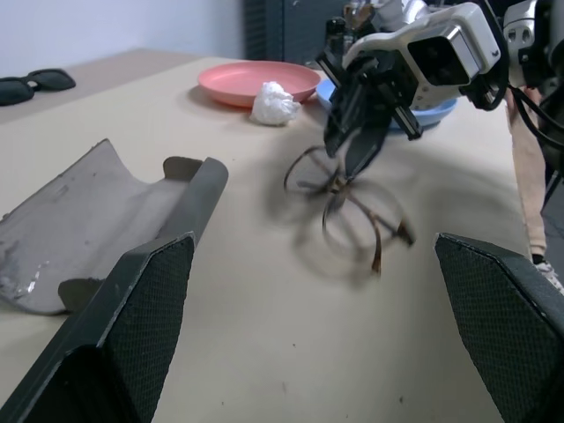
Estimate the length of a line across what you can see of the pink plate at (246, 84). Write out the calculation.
Actual size ≈ 19.2 cm
Opposite edges: (202, 88), (320, 78)
Apparent size = sqrt((320 - 202)^2 + (88 - 78)^2) = 118 px
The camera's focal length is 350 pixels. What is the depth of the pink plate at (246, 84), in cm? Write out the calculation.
Distance from the camera = focal length * actual size / apparent size = 350 * 19.2 / 118 = 56.9 cm
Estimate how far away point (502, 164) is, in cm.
37.6
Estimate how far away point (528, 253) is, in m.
0.26
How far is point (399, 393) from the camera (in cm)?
16.7
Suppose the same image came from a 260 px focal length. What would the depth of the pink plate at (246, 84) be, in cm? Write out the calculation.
Distance from the camera = focal length * actual size / apparent size = 260 * 19.2 / 118 = 42.3 cm
